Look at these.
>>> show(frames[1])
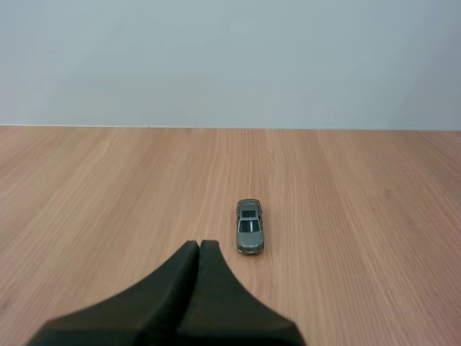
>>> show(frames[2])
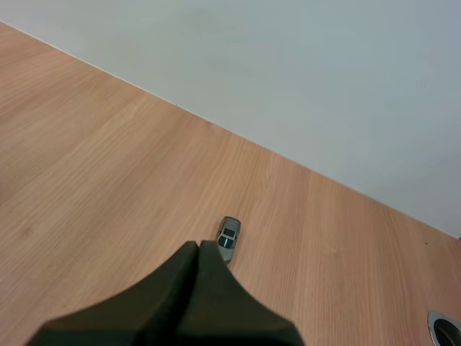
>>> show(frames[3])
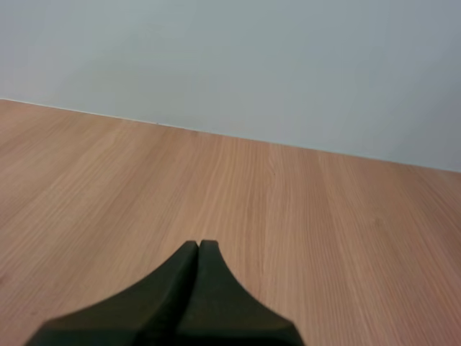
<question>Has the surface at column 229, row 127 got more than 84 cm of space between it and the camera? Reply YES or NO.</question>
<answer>NO</answer>
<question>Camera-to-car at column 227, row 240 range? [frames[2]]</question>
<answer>34.6 cm</answer>
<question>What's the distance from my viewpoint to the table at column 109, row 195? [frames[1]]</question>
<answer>34.2 cm</answer>
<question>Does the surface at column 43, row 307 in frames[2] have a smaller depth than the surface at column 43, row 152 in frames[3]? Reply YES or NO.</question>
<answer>YES</answer>
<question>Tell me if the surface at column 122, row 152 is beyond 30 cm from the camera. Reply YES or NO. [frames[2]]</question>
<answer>YES</answer>
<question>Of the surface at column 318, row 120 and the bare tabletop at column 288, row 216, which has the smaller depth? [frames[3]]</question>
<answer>The bare tabletop at column 288, row 216</answer>
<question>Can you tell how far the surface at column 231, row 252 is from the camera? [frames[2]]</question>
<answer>34.1 cm</answer>
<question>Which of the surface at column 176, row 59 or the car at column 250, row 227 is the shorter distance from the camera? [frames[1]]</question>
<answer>The car at column 250, row 227</answer>
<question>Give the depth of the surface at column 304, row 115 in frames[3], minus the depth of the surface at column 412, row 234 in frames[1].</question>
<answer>17.3 cm</answer>
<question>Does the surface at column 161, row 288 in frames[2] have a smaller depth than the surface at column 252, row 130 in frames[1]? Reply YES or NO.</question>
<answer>YES</answer>
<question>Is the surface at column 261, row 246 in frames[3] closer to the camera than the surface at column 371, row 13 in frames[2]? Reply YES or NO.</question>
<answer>YES</answer>
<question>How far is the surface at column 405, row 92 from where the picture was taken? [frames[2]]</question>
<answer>40.3 cm</answer>
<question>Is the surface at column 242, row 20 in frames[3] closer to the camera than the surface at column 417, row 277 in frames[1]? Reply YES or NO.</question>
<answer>NO</answer>
